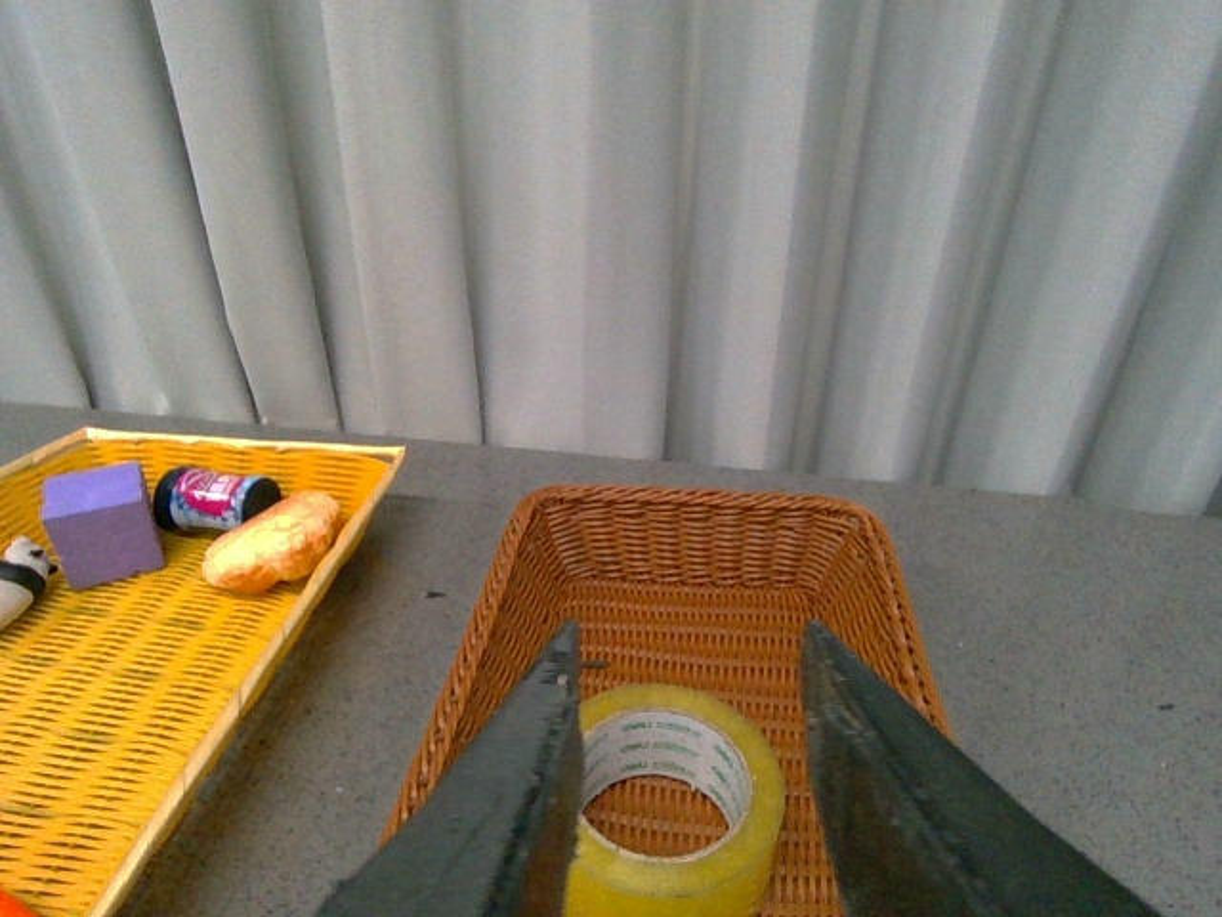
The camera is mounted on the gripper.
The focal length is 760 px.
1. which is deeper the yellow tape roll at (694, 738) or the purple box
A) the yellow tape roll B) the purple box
B
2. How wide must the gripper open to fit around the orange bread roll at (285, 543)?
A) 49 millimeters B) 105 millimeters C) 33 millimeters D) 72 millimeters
A
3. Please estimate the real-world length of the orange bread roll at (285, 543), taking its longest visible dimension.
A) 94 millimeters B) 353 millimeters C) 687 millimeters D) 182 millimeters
A
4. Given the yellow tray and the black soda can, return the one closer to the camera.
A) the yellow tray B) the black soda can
A
